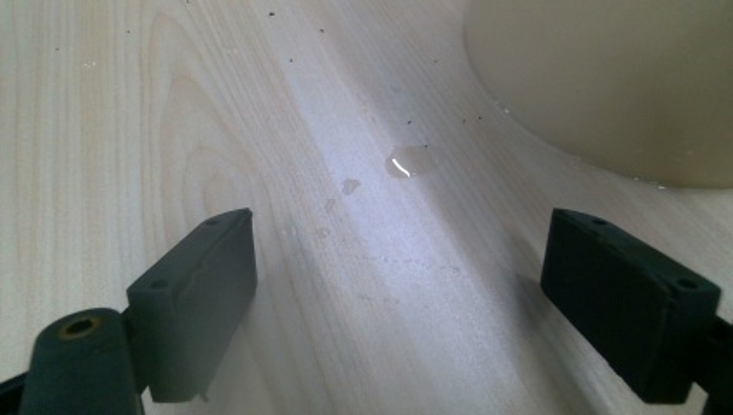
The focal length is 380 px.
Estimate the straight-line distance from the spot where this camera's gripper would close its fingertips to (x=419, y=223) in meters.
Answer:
0.007

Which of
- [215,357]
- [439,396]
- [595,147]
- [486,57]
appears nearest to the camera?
[215,357]

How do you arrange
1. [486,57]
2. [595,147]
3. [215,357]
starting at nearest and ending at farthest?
[215,357]
[595,147]
[486,57]

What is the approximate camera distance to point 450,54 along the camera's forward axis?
5.85 inches

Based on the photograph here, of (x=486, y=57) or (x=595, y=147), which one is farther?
(x=486, y=57)

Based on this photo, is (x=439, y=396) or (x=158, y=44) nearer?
(x=439, y=396)

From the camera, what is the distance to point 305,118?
133 millimetres

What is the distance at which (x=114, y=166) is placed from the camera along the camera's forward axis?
0.12 metres

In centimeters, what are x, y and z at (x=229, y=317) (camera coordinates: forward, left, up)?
(7.2, 2.6, -2.1)

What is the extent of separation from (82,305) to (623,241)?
13.2 cm

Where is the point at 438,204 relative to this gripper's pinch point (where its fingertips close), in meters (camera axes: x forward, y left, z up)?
(0.003, -0.013, 0.007)

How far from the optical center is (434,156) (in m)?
0.12

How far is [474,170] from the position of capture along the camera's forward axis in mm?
122

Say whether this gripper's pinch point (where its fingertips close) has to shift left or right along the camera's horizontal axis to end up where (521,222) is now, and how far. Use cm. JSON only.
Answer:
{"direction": "right", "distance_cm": 3.8}

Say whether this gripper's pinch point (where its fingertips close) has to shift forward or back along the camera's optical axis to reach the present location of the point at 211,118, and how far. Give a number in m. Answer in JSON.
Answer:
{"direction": "forward", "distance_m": 0.020}

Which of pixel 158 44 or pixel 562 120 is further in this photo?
pixel 158 44

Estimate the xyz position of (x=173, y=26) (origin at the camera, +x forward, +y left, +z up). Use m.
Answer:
(0.157, 0.081, 0.076)

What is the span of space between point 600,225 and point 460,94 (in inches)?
3.01

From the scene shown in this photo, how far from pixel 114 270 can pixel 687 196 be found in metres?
0.17

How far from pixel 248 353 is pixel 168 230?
0.147 feet

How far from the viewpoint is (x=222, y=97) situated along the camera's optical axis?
138 mm

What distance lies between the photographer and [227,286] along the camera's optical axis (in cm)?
7.1

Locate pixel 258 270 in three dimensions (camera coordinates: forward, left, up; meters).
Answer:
(0.107, 0.031, -0.018)

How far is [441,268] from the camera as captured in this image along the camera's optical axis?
0.347ft

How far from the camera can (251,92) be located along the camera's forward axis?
0.14 meters

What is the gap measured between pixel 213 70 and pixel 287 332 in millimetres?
105
